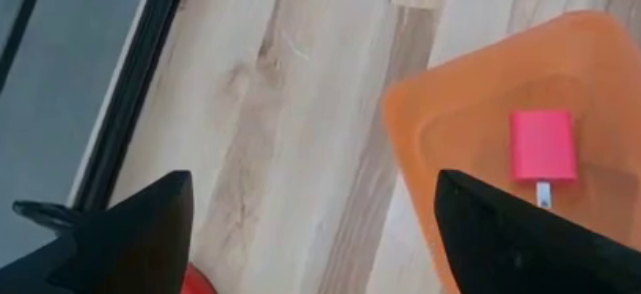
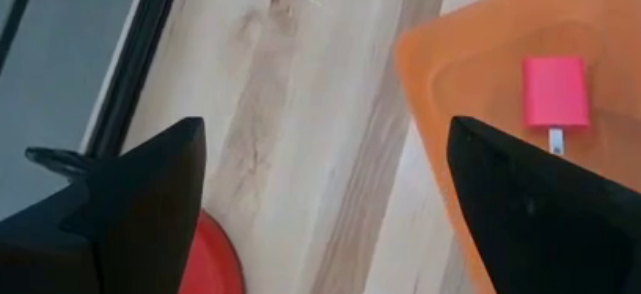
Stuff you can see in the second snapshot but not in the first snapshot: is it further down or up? down
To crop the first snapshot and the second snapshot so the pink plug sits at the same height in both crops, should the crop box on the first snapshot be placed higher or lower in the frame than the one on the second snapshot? lower
